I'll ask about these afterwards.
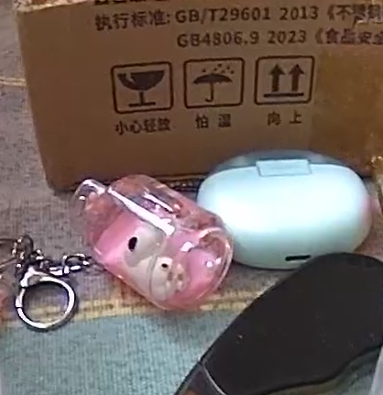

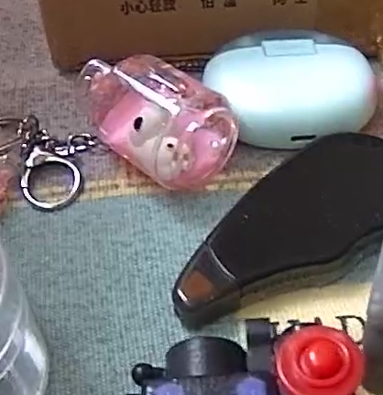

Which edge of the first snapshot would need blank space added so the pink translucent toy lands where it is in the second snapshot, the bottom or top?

Bottom.

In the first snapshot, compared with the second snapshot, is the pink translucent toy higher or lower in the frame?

Lower.

